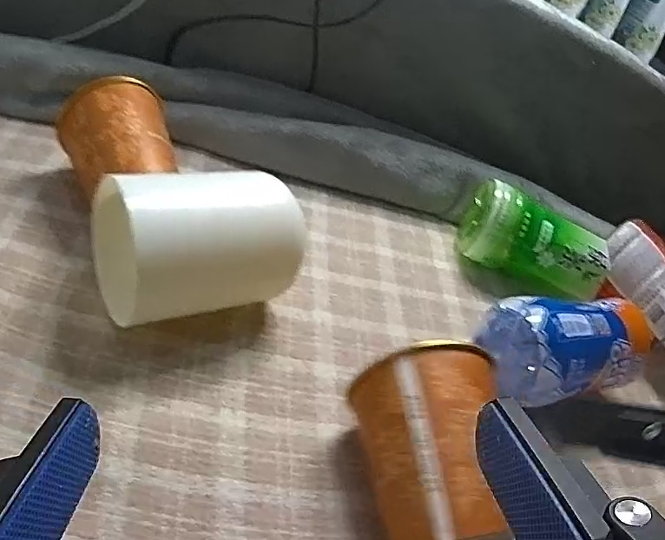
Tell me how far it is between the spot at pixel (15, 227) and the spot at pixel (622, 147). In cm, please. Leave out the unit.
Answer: 52.5
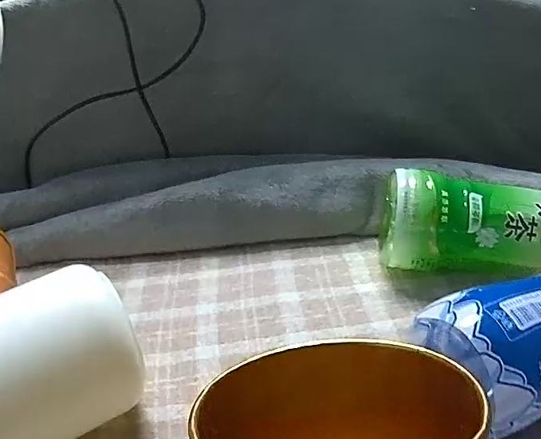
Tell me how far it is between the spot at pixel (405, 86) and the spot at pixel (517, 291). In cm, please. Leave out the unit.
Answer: 22.4
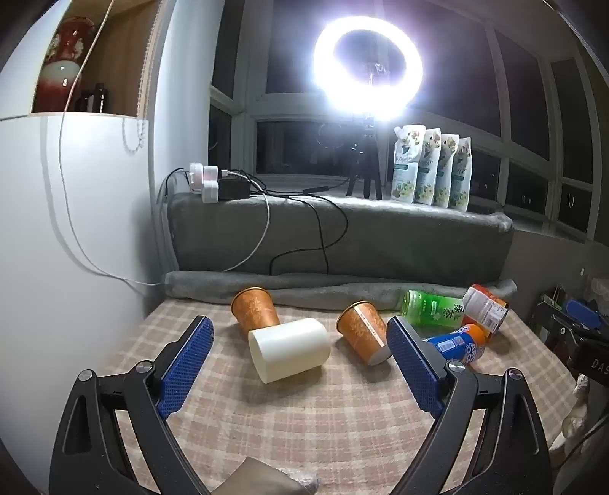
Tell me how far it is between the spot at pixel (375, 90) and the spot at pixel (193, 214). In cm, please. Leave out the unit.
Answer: 49.6
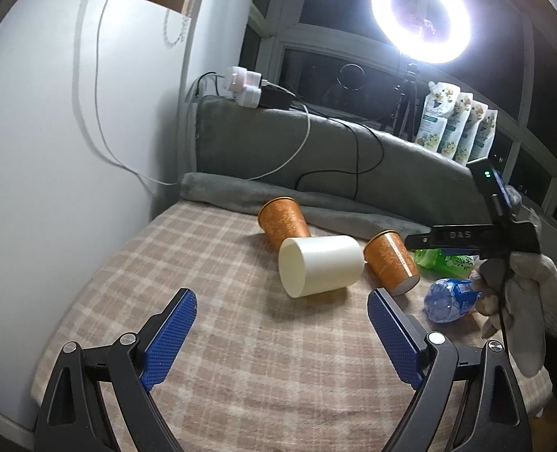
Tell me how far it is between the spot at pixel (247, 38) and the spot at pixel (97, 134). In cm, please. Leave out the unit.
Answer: 86.0
